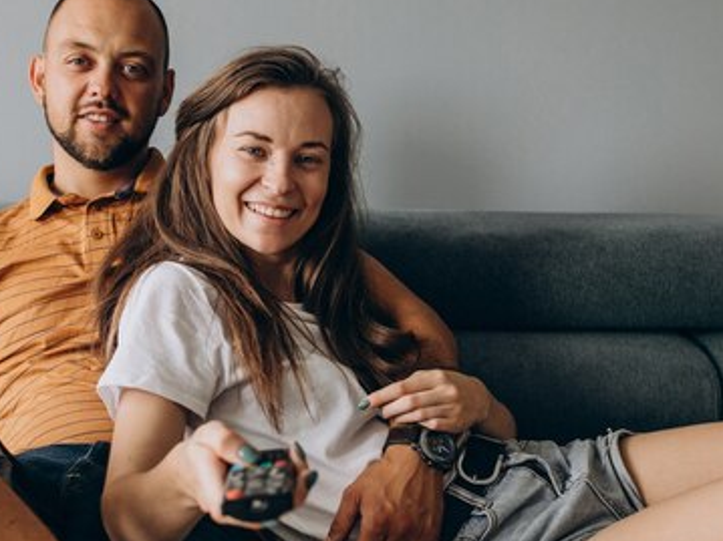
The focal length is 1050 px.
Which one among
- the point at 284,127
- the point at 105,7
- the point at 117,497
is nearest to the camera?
the point at 117,497

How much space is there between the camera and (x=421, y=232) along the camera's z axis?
5.75 feet

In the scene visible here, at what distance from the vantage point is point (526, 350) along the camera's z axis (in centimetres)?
171

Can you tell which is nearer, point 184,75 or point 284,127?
point 284,127

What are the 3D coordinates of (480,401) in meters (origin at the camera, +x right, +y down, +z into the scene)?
(0.15, 0.17, 1.33)

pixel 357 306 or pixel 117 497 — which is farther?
pixel 357 306

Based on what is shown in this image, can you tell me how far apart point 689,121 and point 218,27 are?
3.09 feet

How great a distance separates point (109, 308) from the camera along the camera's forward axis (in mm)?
1358

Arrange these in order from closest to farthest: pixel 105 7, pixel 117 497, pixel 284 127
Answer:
1. pixel 117 497
2. pixel 284 127
3. pixel 105 7

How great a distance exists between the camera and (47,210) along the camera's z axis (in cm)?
164

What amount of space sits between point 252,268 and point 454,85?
0.86 meters

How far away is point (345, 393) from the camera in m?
1.28

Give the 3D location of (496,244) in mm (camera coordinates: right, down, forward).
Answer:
(223, -43, 1752)

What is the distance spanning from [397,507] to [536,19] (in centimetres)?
120

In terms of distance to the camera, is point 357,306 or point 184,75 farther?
point 184,75

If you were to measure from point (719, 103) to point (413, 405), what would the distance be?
3.87 ft

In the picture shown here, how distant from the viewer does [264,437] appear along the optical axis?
121cm

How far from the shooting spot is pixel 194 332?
120cm

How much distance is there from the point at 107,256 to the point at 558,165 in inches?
40.7

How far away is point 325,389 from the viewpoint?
127 centimetres

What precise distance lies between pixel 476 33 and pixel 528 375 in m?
0.73

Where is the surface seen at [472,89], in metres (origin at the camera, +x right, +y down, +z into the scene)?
(0.21, -0.35, 2.07)

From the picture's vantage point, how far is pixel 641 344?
1.75 metres
